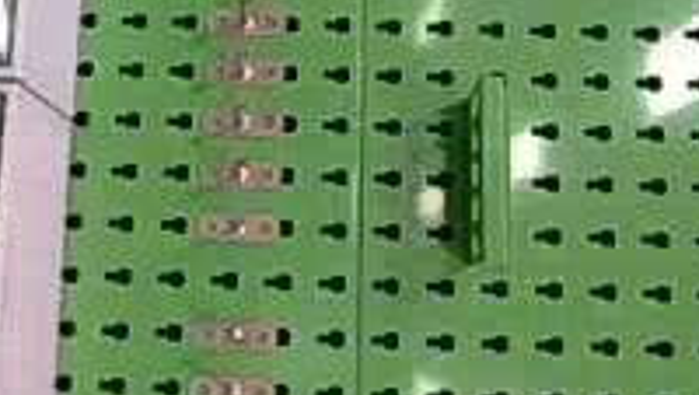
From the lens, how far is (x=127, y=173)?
28.53 inches

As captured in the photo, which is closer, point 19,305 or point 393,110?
point 19,305

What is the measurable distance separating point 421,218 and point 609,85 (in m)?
0.22

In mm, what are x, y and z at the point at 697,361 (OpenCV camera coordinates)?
(312, 149, 727)

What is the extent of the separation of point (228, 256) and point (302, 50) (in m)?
0.21

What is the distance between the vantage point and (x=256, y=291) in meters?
0.70

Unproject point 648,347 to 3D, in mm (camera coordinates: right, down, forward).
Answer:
(270, 137, 730)

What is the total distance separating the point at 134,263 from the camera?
694mm

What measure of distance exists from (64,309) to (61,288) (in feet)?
0.07

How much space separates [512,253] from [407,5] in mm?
258

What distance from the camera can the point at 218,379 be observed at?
27.12 inches

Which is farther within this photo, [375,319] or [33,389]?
[375,319]

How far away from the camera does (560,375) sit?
28.18 inches

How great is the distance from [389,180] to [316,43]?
0.492 ft

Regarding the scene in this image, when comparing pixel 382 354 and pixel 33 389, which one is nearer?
pixel 33 389

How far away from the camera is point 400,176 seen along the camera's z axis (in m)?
0.72

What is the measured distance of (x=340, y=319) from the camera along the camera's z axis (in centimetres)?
70.4

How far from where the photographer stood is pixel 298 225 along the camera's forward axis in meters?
0.71

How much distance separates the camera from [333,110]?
2.381 feet

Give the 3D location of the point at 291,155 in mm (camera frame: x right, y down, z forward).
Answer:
(-56, -40, 717)

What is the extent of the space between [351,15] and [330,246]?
226 mm
